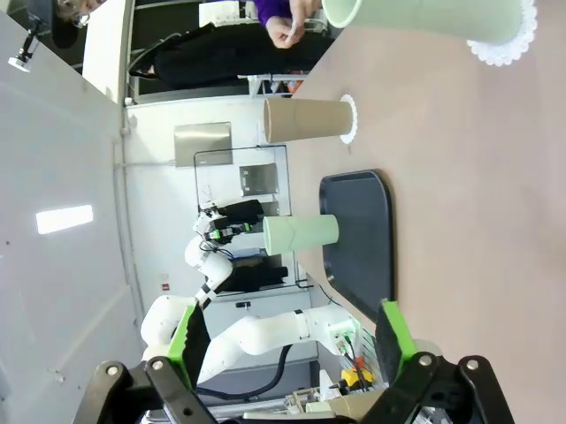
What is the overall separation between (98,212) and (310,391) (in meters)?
3.171

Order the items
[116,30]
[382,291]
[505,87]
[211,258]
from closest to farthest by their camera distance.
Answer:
[505,87]
[382,291]
[211,258]
[116,30]

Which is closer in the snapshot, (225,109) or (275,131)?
(275,131)

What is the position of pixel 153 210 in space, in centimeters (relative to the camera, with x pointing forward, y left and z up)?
(408.2, 180.8, 13.3)

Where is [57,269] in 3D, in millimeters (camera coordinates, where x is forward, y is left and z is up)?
(2159, 1908, -409)

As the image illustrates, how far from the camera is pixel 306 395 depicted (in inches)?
133.21

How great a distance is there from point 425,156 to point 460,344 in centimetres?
23.0

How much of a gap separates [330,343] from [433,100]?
88.0 centimetres

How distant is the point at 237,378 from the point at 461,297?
16.183ft

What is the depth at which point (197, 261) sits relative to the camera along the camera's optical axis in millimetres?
1067

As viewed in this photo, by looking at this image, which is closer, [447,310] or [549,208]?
[549,208]

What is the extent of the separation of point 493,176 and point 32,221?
8.653 ft

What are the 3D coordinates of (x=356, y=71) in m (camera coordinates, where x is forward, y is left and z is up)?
(0.519, -0.123, 0.264)

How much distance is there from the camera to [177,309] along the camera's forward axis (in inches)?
40.49

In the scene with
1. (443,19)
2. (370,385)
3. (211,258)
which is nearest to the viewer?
(443,19)

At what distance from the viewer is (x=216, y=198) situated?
4225 millimetres

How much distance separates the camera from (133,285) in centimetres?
390.0

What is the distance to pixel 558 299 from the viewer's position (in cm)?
18.6

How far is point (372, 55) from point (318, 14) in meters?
2.898

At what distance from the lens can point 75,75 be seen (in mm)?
2474

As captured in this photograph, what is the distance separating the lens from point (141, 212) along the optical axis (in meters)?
4.052

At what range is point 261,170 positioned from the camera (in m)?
4.323

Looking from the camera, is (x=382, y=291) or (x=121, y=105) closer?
(x=382, y=291)
